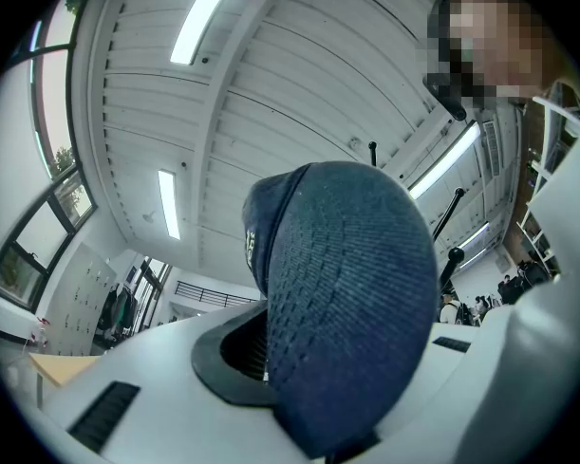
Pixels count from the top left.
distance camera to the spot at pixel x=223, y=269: 319 cm
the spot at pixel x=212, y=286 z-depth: 636 cm
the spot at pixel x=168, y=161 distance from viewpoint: 135 cm
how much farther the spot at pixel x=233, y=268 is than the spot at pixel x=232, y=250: 47 cm
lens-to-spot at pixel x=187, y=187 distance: 164 cm
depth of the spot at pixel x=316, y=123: 118 cm
